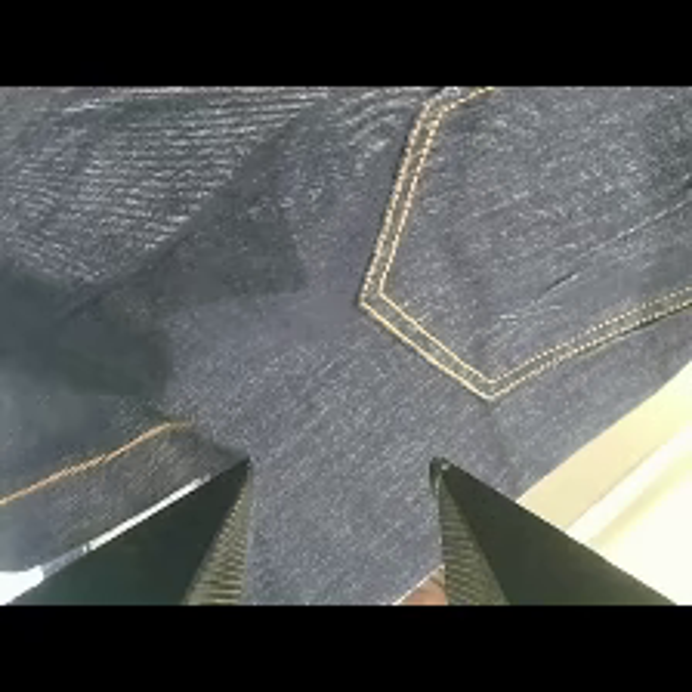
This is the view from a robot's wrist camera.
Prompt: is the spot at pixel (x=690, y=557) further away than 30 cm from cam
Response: yes

